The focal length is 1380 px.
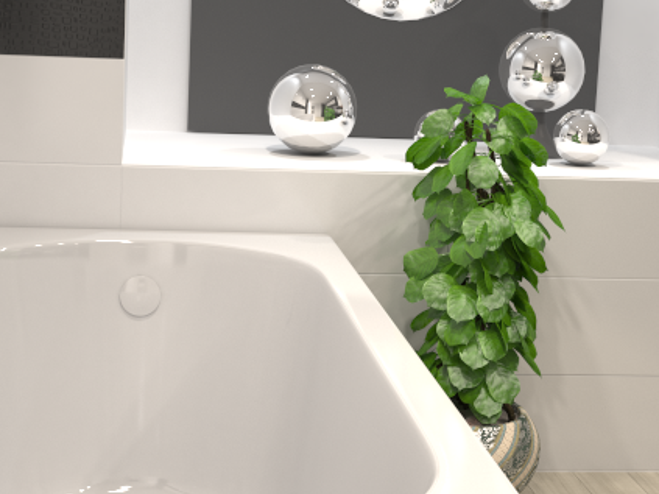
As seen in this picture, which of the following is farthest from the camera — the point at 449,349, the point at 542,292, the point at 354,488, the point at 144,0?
the point at 144,0

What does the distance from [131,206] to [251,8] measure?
1.04 m

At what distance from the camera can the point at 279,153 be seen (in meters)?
4.03

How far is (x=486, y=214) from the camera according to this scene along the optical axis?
11.3 feet

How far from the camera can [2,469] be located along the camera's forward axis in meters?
3.33

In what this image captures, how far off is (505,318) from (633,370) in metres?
0.62

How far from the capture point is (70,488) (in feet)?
11.5

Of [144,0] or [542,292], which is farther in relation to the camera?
[144,0]

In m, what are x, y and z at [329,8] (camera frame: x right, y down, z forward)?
(0.00, -0.77, 4.45)

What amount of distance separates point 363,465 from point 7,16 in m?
1.69

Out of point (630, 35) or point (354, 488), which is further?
point (630, 35)

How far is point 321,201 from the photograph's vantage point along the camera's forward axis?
12.2 feet

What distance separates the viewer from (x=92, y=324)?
352 cm

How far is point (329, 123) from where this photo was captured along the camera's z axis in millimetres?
3912

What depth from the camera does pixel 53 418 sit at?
3.48 meters

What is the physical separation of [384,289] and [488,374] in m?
0.46

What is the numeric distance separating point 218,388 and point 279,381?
0.68 ft

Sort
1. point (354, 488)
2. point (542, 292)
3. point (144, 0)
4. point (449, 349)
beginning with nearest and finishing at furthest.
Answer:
1. point (354, 488)
2. point (449, 349)
3. point (542, 292)
4. point (144, 0)

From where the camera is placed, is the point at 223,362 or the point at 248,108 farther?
the point at 248,108

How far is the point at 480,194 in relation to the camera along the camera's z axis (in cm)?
358

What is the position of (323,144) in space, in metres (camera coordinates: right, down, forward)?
(-0.02, -0.30, 3.95)

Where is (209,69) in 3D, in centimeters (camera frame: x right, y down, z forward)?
(-39, -57, 443)

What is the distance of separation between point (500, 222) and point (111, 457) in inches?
45.6
